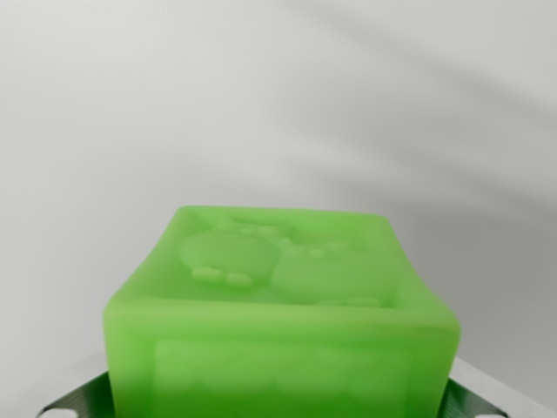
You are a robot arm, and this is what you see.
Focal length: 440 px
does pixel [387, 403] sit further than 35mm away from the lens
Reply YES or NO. YES
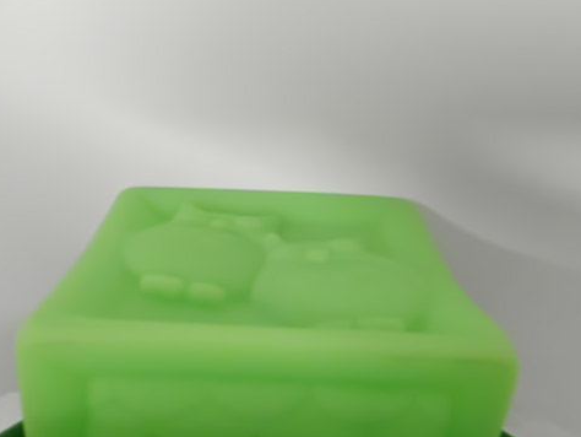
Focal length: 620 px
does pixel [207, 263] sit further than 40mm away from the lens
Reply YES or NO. YES
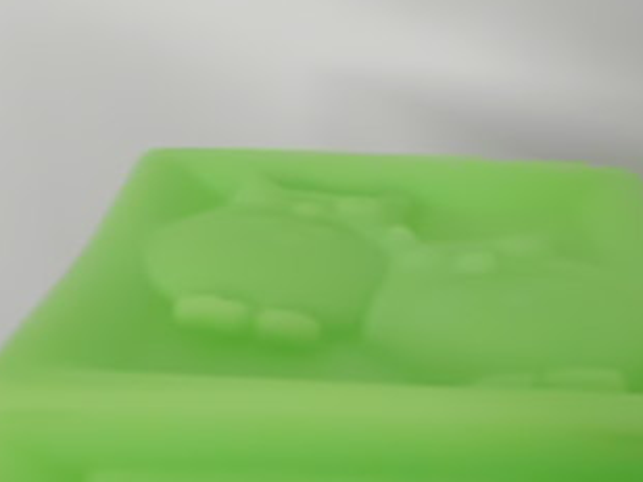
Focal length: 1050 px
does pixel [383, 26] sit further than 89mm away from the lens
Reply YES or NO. YES
